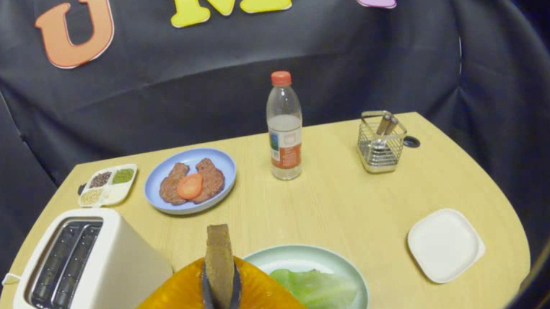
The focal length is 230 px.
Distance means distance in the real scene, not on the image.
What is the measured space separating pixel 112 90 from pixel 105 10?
1.029ft

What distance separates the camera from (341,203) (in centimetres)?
39.4

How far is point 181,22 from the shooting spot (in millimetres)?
518

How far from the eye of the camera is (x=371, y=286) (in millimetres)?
241

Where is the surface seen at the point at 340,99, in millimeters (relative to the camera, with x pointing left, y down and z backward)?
(-228, -207, -748)

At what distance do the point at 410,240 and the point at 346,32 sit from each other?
668 mm

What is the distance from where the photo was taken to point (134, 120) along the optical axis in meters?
0.629

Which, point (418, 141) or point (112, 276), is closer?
point (112, 276)

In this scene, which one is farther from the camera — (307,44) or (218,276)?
(307,44)

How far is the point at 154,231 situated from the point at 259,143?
14.47 inches

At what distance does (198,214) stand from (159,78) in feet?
1.567

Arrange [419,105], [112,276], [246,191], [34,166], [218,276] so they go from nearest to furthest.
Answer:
[218,276]
[112,276]
[246,191]
[34,166]
[419,105]

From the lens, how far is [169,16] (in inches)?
19.62

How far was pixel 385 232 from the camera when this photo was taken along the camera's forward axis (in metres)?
0.324

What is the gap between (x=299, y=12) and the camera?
22.25 inches

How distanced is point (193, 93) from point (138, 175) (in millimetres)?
319

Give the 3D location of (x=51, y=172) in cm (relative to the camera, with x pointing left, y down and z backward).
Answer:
(84.8, 8.0, -58.2)

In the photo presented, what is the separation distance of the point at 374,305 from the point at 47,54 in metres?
1.060

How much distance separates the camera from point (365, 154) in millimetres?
464

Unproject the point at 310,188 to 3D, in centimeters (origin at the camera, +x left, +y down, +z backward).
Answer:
(-6.9, 7.3, -44.0)

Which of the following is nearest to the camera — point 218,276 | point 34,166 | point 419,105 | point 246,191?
point 218,276

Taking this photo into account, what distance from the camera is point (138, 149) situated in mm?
680

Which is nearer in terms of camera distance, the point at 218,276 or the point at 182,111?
the point at 218,276
